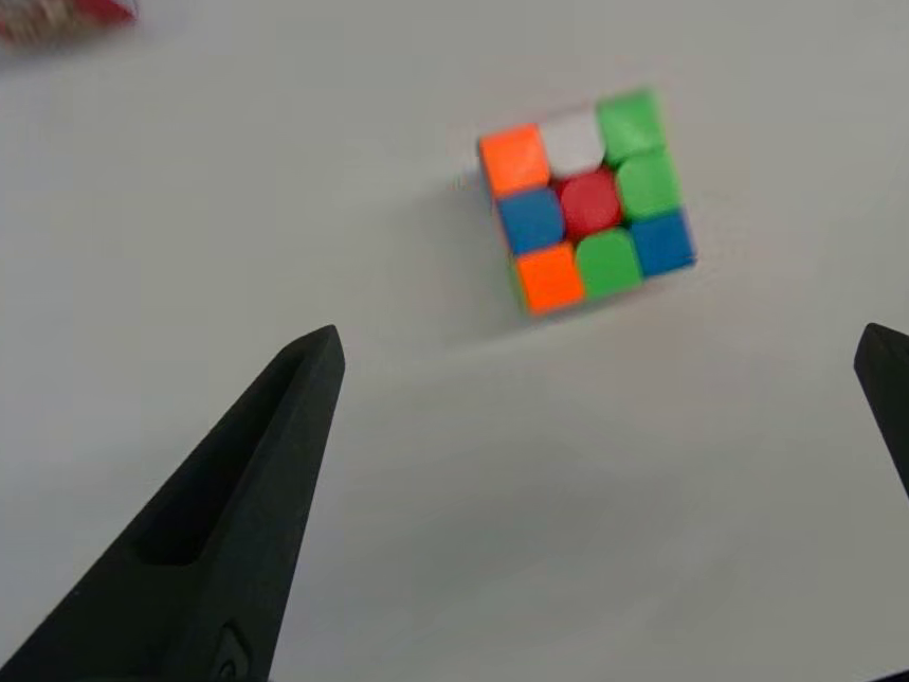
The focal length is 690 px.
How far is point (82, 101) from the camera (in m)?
0.242
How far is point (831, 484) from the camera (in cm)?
28.6
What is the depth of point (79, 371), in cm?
25.3
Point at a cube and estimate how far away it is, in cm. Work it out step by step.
Position in the image: (577, 168)
Edge pixels: (563, 114), (616, 293)
Size in pixels = √((616 - 563)² + (293 - 114)²) = 187 px
Actual size ≈ 5.5 cm
Depth = focal length × actual size / size in pixels = 690 × 5.5 / 187 = 20.3 cm
